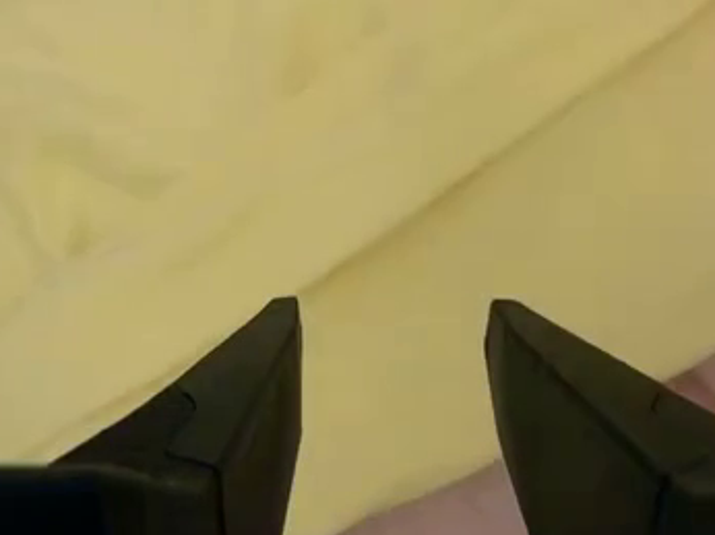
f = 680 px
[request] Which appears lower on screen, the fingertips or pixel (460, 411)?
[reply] In the 2D image, pixel (460, 411) appears lower than the fingertips.
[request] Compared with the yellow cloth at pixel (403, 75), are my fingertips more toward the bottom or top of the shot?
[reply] The fingertips are closer to the bottom edge than the yellow cloth at pixel (403, 75).
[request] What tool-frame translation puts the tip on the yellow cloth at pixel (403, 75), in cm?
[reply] Along the gripper's own axes, the yellow cloth is offset from the fingertips by 1.0 centimeters right, 2.2 centimeters up and 10.4 centimeters forward.
